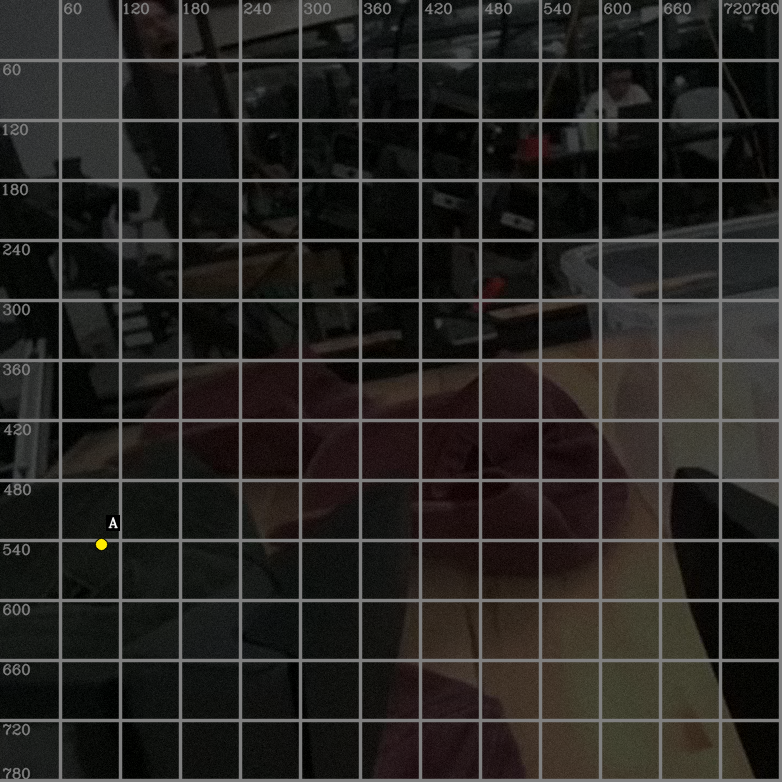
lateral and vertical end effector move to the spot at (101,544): 25.1 cm to the left, 18.6 cm down
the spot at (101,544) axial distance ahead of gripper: 27.6 cm
